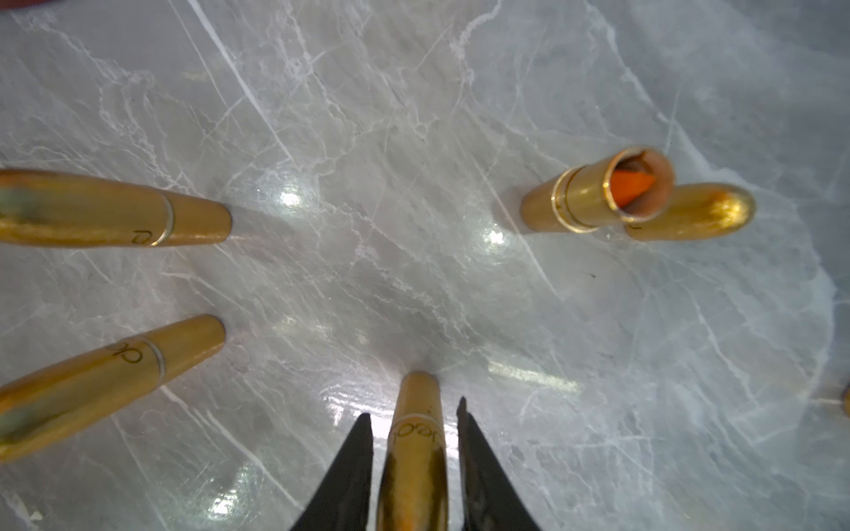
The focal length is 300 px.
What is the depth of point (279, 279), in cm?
13.4
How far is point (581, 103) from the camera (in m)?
0.124
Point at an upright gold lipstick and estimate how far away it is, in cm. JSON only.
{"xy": [415, 441], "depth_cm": 8.5}
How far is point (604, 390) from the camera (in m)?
0.130
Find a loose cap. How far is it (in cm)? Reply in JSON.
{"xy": [689, 211], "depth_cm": 9.8}
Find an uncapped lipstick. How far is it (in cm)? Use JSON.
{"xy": [597, 198], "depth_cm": 7.5}
